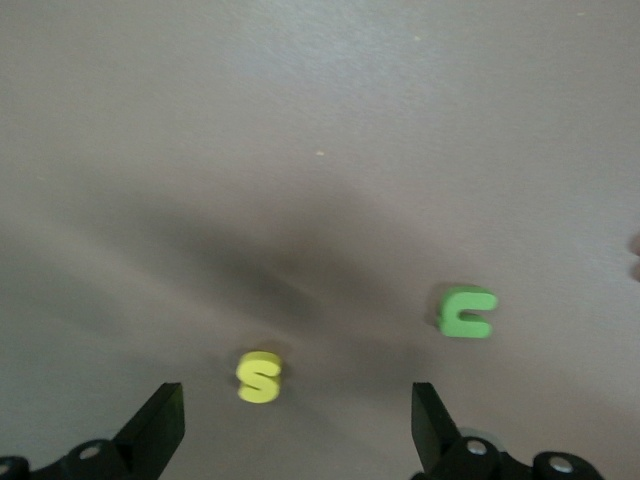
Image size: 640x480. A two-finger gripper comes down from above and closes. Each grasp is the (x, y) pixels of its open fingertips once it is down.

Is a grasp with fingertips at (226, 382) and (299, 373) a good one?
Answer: Yes

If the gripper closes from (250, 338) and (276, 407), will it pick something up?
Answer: Yes

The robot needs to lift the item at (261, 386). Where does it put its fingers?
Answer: [[220, 375], [303, 375]]

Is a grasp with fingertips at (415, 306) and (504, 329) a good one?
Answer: Yes

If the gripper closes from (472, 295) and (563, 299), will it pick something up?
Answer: No

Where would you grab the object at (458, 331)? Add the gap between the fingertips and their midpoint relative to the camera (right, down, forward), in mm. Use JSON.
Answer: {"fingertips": [[416, 307], [508, 310]], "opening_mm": 45, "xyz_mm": [67, 31, 186]}

